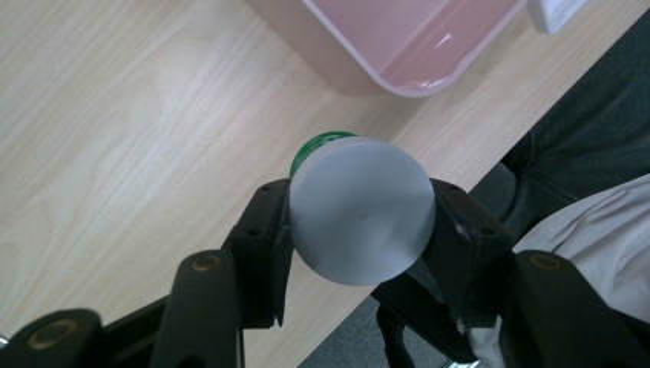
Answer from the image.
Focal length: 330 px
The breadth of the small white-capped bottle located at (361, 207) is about 4 cm.
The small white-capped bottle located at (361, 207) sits 9 cm from the camera.
